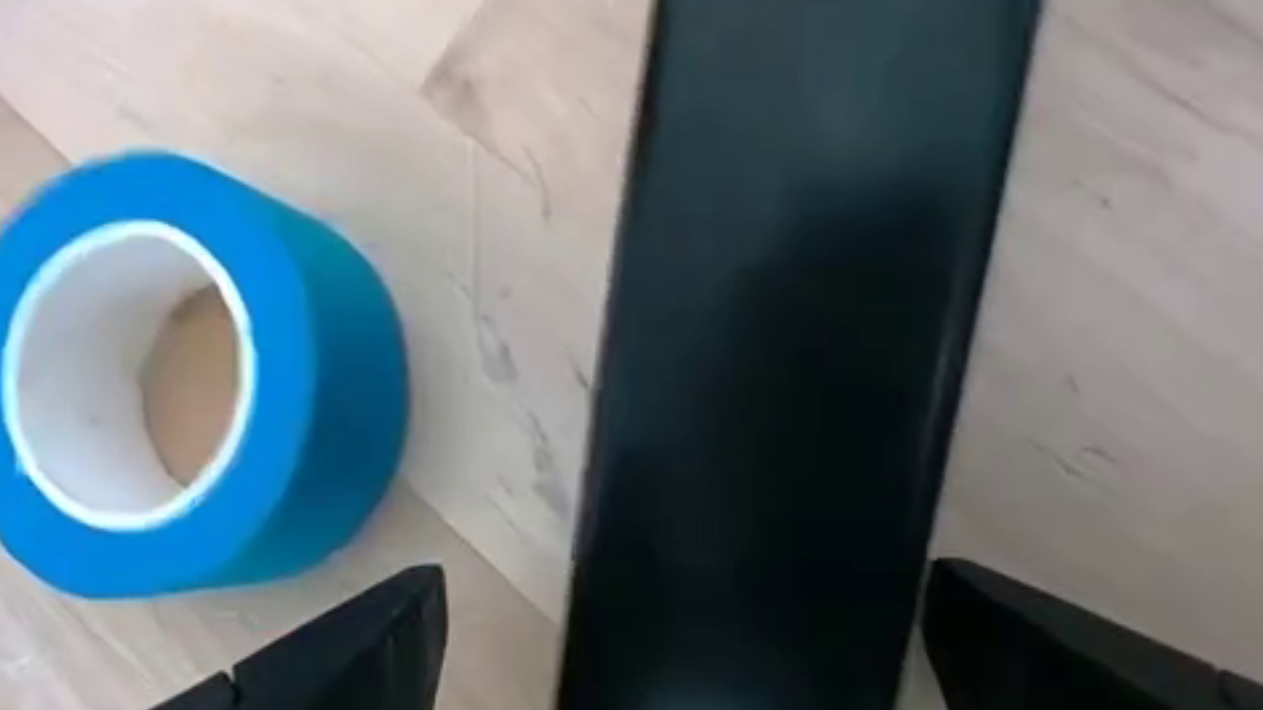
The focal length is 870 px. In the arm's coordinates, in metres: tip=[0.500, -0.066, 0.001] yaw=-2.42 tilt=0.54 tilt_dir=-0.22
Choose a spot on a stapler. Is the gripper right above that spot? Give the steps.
Stapler: at (794, 420)
Where the gripper would land: (681, 597)
Offset right in the picture ≈ 0.016 m
Offset up in the picture ≈ 0.021 m
Picture right, in the arm's axes = (cos(yaw), sin(yaw)) = (cos(-2.42), sin(-2.42)) = (-0.751, -0.661)
Picture up, in the arm's axes = (-sin(yaw), cos(yaw)) = (0.661, -0.751)
Move = offset right · picture right + offset up · picture up = 0.016 · (-0.751, -0.661) + 0.021 · (0.661, -0.751) = (0.002, -0.026) m
Target = tip + move = (0.500, -0.066) + (0.002, -0.026) = (0.502, -0.092) m
Length of the move = √(0.002² + (-0.026)²) = 0.026 m
Lined up (within 0.02 m)? 0.026 ≥ 0.02, so no
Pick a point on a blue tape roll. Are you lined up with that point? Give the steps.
Blue tape roll: at (169, 364)
Where the gripper would land: (681, 597)
Offset right in the picture ≈ -0.080 m
Offset up in the picture ≈ 0.035 m
Picture right, in the arm's axes = (cos(yaw), sin(yaw)) = (cos(-2.42), sin(-2.42)) = (-0.751, -0.661)
Picture up, in the arm's axes = (-sin(yaw), cos(yaw)) = (0.661, -0.751)
Move = offset right · picture right + offset up · picture up = -0.080 · (-0.751, -0.661) + 0.035 · (0.661, -0.751) = (0.083, 0.027) m
Target = tip + move = (0.500, -0.066) + (0.083, 0.027) = (0.583, -0.039) m
Length of the move = √(0.083² + 0.027²) = 0.087 m
Lined up (within 0.02 m)? 0.087 ≥ 0.02, so no
